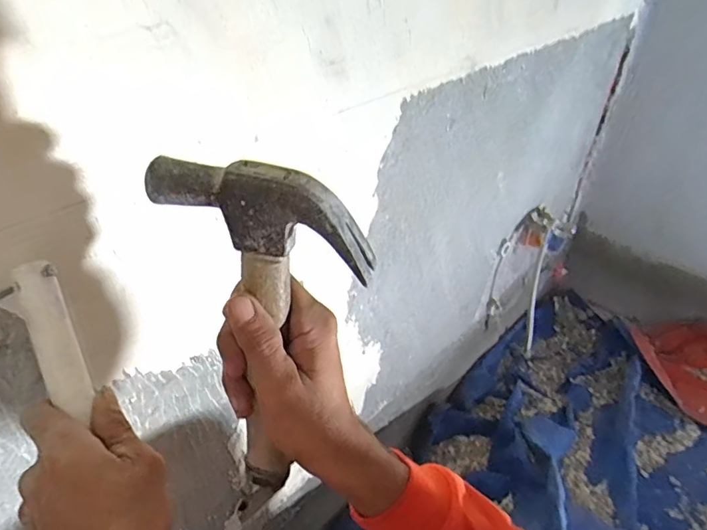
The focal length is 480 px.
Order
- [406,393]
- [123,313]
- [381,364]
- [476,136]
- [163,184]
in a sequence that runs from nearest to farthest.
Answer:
[163,184] < [123,313] < [476,136] < [381,364] < [406,393]

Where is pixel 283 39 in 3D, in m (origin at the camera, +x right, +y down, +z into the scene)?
(-0.067, -0.213, 0.451)

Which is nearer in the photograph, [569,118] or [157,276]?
[157,276]

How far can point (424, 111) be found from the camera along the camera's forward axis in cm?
68.2

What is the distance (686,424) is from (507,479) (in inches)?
21.81

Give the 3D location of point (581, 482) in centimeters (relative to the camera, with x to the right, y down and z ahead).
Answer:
(52.2, 50.0, 114.0)

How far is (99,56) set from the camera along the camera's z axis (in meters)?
0.34

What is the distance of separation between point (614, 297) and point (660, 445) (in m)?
0.51

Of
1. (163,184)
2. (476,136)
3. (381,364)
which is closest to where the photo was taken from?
(163,184)

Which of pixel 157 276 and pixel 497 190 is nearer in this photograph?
pixel 157 276

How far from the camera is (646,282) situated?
1544 mm

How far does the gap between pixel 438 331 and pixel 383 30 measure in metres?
0.69

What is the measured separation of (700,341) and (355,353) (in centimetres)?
122.7

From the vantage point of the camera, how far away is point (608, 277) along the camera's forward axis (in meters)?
1.59

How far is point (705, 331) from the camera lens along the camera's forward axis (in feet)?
4.91

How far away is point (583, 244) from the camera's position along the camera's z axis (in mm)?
1530

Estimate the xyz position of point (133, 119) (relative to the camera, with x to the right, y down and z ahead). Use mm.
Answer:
(-175, -115, 373)

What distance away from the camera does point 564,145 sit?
4.016 ft

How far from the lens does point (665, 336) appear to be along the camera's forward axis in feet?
5.09

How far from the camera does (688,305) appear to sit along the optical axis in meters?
1.50

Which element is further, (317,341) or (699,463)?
(699,463)

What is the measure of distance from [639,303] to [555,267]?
30.4 centimetres

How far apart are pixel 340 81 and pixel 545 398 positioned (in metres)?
1.12
